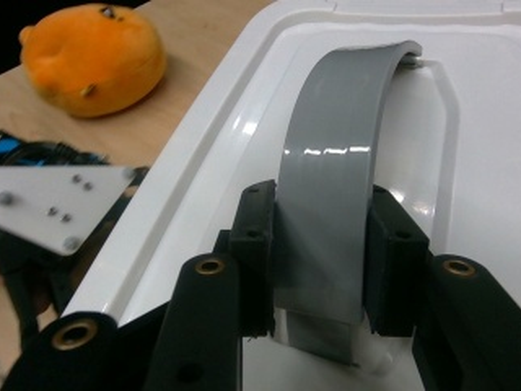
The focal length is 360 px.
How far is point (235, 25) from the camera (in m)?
0.513
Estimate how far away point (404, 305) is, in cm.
7.6
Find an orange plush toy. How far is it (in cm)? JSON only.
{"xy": [91, 57], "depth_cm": 35.7}
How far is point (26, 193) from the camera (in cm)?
18.0
